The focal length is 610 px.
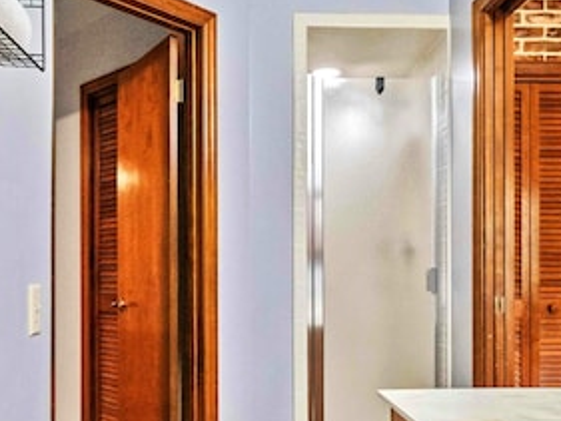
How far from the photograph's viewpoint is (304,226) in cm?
264

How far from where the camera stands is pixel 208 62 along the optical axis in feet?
8.21

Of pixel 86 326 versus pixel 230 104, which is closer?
pixel 230 104

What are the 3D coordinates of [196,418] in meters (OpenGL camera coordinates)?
(-0.34, -0.84, -2.35)

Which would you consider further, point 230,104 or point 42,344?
point 230,104

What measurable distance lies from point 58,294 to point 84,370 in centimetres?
46

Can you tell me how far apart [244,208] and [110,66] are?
1166 mm

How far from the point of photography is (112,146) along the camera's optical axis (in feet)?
10.4

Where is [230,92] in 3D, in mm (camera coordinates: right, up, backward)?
(-211, 472, -2578)

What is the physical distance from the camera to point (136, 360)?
267 centimetres

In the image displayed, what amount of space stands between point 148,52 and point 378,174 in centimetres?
119

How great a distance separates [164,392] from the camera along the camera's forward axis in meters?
2.47

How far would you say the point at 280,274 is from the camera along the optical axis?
2613mm

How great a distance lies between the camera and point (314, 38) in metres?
2.84

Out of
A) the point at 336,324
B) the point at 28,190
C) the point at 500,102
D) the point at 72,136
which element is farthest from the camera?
the point at 72,136

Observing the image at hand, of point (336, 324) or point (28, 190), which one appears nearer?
point (28, 190)

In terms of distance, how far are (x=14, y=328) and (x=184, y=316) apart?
118cm

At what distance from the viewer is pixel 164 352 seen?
2.50 metres

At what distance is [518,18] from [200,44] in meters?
1.40

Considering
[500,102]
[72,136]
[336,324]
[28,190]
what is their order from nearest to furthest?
[28,190], [500,102], [336,324], [72,136]

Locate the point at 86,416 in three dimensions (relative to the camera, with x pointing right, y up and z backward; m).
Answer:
(-1.05, -1.12, -3.14)

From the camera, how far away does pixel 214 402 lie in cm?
236

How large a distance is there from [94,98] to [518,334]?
96.8 inches
